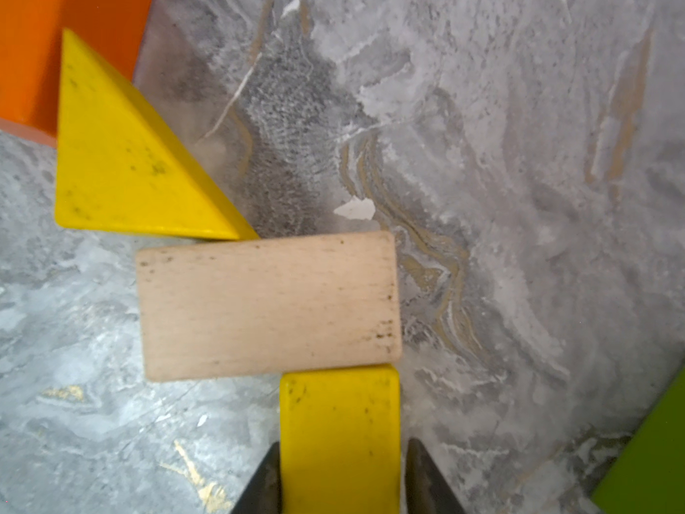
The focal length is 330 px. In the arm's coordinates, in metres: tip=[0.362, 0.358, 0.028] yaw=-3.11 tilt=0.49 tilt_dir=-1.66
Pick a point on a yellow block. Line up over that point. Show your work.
Yellow block: pixel (338, 417)
Spot straight below the gripper: (351, 461)
Error right in the image ≈ -0.004 m
Error up in the image ≈ 0.019 m
Image right, in the arm's axes = (cos(yaw), sin(yaw)) = (cos(-3.11), sin(-3.11)) = (-1.000, -0.032)
Image up, in the arm's axes = (-sin(yaw), cos(yaw)) = (0.032, -1.000)
Move = error right × image right + error up × image up = -0.004 × (-1.000, -0.032) + 0.019 × (0.032, -1.000) = (0.005, -0.019) m
Goal = tip + move = (0.362, 0.358) + (0.005, -0.019) = (0.367, 0.339) m
Length of the move = √(0.005² + (-0.019)²) = 0.01965 m
Lined up to begin with (within 0.02 m)? 0.01965 < 0.02, so yes
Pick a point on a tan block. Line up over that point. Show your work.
Tan block: pixel (269, 307)
Spot straight below the gripper: (351, 461)
Error right in the image ≈ -0.021 m
Error up in the image ≈ 0.043 m
Image right, in the arm's axes = (cos(yaw), sin(yaw)) = (cos(-3.11), sin(-3.11)) = (-1.000, -0.032)
Image up, in the arm's axes = (-sin(yaw), cos(yaw)) = (0.032, -1.000)
Move = error right × image right + error up × image up = -0.021 × (-1.000, -0.032) + 0.043 × (0.032, -1.000) = (0.022, -0.042) m
Goal = tip + move = (0.362, 0.358) + (0.022, -0.042) = (0.384, 0.316) m
Length of the move = √(0.022² + (-0.042)²) = 0.047 m
Lined up to begin with (within 0.02 m)? 0.047 ≥ 0.02, so no
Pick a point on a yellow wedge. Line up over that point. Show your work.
Yellow wedge: pixel (121, 172)
Spot straight below the gripper: (351, 461)
Error right in the image ≈ -0.054 m
Error up in the image ≈ 0.071 m
Image right, in the arm's axes = (cos(yaw), sin(yaw)) = (cos(-3.11), sin(-3.11)) = (-1.000, -0.032)
Image up, in the arm's axes = (-sin(yaw), cos(yaw)) = (0.032, -1.000)
Move = error right × image right + error up × image up = -0.054 × (-1.000, -0.032) + 0.071 × (0.032, -1.000) = (0.056, -0.069) m
Goal = tip + move = (0.362, 0.358) + (0.056, -0.069) = (0.418, 0.289) m
Length of the move = √(0.056² + (-0.069)²) = 0.089 m
Lined up to begin with (within 0.02 m)? 0.089 ≥ 0.02, so no
